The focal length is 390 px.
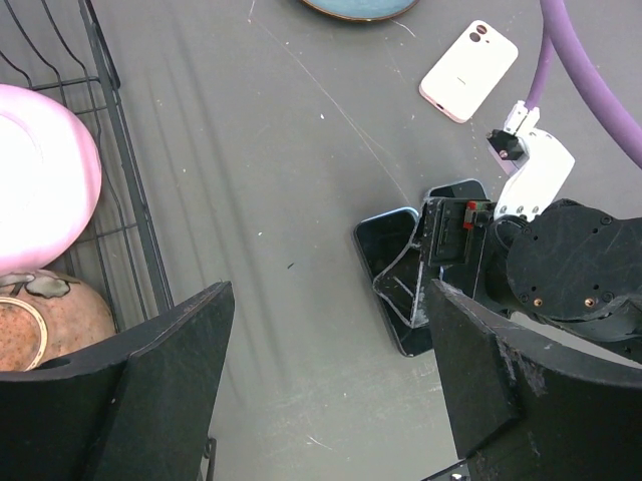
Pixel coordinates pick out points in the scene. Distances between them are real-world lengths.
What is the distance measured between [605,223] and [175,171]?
38.2 centimetres

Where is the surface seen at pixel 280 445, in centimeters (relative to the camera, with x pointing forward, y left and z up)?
(36.9, 4.3, -19.4)

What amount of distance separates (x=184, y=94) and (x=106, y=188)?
13.6 centimetres

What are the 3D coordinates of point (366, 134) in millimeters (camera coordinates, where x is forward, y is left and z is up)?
(465, -48, 126)

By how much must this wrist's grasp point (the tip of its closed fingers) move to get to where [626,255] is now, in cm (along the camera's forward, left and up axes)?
(2.3, -13.3, 1.3)

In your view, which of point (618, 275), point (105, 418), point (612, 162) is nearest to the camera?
point (105, 418)

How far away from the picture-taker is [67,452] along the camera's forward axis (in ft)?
0.201

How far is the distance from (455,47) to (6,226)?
532mm

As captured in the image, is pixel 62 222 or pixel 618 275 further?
pixel 62 222

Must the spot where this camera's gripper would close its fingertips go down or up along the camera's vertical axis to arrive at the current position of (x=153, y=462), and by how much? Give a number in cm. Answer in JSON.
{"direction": "down", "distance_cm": 3.0}

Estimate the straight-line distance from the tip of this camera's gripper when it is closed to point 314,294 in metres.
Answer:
0.263

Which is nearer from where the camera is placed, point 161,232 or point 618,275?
point 618,275

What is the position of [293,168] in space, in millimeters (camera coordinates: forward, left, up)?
(440, 37, 81)

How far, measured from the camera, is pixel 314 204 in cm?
43.3

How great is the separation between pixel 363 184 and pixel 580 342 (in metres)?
0.305

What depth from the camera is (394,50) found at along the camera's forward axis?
0.502 m

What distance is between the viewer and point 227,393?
37.3 cm

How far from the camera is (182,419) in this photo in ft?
0.328

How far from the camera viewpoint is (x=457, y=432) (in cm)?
11.4

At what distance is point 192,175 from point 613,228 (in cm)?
37.2

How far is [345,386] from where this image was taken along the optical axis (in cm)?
39.1

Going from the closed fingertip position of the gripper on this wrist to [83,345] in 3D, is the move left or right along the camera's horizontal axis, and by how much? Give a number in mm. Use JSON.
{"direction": "left", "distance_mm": 189}

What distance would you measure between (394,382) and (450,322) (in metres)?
0.307

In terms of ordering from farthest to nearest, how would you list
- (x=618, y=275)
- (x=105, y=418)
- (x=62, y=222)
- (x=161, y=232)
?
(x=161, y=232) > (x=62, y=222) > (x=618, y=275) > (x=105, y=418)

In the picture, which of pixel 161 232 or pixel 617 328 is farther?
pixel 161 232

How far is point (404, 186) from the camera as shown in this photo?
45.6cm

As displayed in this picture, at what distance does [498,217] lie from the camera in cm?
28.4
